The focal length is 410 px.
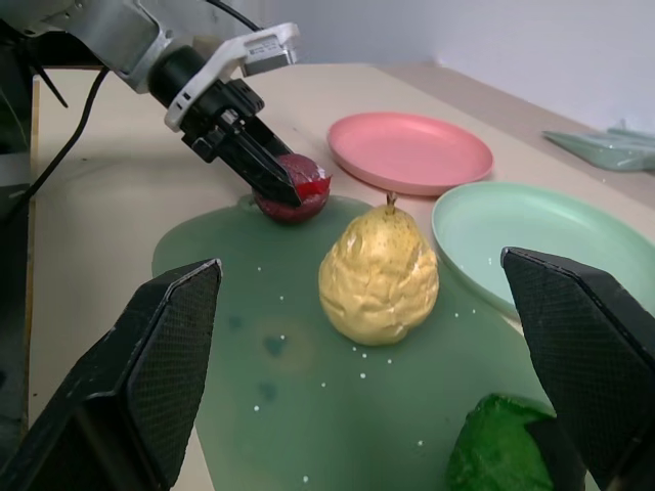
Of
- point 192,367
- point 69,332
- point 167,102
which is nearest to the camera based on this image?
point 192,367

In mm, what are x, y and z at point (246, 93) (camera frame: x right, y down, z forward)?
(-58, -115, 305)

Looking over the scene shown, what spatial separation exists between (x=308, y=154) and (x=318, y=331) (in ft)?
0.862

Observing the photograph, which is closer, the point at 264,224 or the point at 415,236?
the point at 415,236

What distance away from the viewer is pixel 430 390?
23.3 centimetres

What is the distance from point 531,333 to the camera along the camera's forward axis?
0.285ft

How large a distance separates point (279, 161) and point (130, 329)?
26.8cm

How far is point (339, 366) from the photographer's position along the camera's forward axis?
0.787ft

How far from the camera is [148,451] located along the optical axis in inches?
2.40

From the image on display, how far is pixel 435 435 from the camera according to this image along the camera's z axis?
211mm

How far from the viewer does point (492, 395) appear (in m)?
0.184

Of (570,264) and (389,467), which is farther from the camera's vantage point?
(389,467)

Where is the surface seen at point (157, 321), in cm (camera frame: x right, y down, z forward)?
(-2.7, 1.3, 6.7)

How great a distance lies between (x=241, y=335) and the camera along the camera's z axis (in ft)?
0.830

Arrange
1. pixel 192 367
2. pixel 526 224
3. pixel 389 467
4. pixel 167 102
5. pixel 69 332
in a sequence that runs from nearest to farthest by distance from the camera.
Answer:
pixel 192 367 → pixel 389 467 → pixel 69 332 → pixel 167 102 → pixel 526 224

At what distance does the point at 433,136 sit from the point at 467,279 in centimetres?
28.3

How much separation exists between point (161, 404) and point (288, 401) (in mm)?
165

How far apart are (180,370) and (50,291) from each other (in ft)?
0.824

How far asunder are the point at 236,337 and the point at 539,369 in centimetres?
19.6

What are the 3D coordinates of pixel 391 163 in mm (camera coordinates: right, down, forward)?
(78, -95, 464)

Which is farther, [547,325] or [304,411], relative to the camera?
[304,411]

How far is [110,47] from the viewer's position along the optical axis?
0.276 m

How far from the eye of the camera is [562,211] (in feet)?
1.299
